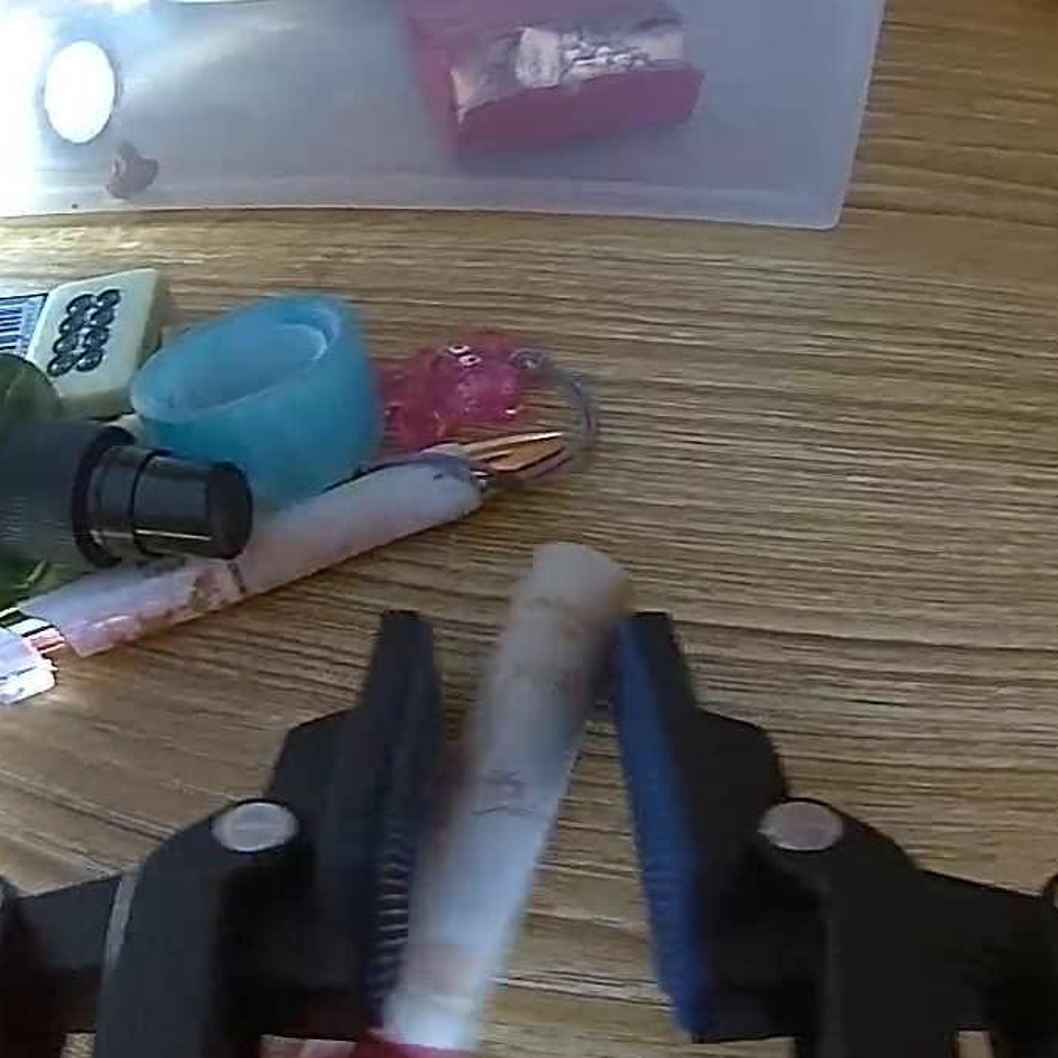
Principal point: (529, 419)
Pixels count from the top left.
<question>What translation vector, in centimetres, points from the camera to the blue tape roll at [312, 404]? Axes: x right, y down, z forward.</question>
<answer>(-3.0, -0.1, 14.0)</answer>
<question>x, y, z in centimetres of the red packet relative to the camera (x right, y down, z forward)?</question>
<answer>(0.2, -6.5, 16.9)</answer>
